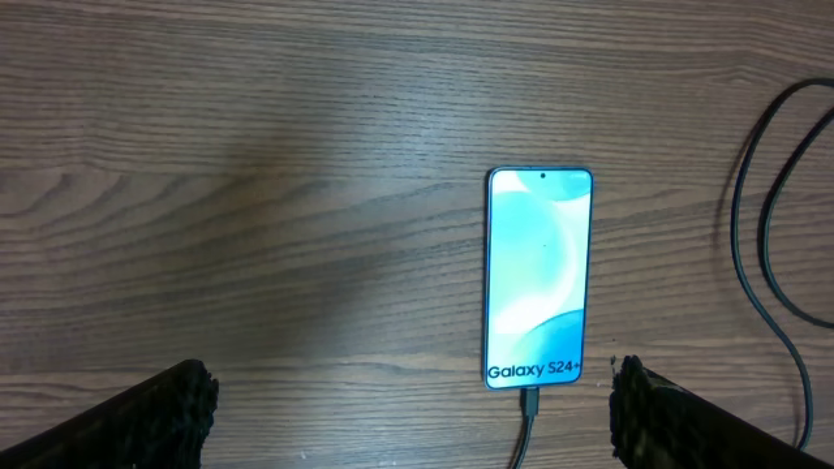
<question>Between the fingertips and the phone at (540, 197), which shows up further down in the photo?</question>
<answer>the fingertips</answer>
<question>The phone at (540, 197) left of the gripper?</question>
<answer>no</answer>
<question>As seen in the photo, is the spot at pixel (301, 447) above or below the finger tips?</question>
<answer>below</answer>
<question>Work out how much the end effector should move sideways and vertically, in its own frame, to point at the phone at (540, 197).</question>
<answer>8.3 cm right; 3.1 cm down</answer>
